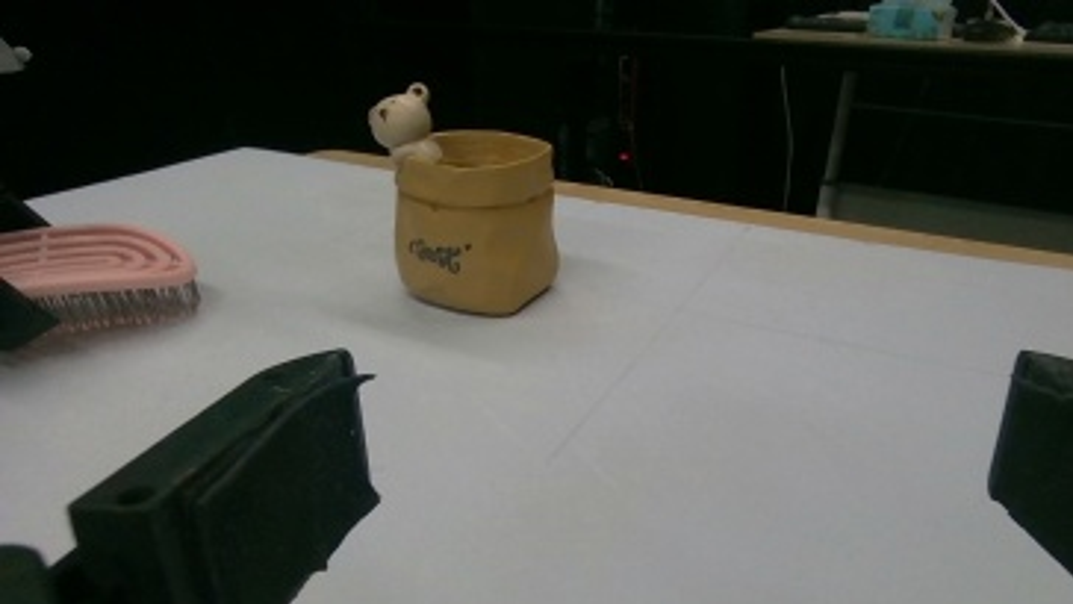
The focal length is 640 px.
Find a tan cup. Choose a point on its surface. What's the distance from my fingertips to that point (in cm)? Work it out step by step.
Where the fingertips would meet: at (674, 390), depth ≈ 11.2 cm
Tan cup: at (476, 237), depth ≈ 30.3 cm
Forward = object depth − fingertip depth = 30.3 − 11.2 = 19.1 cm
Right of the fingertips ≈ -7.9 cm
Down from the fingertips ≈ -6.2 cm
Straight-line distance = √(forward² + right² + down²) = √(19.1² + (-7.9)² + (-6.2)²) = 21.6 cm
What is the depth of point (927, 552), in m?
0.196
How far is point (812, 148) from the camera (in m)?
1.667
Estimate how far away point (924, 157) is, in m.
1.584
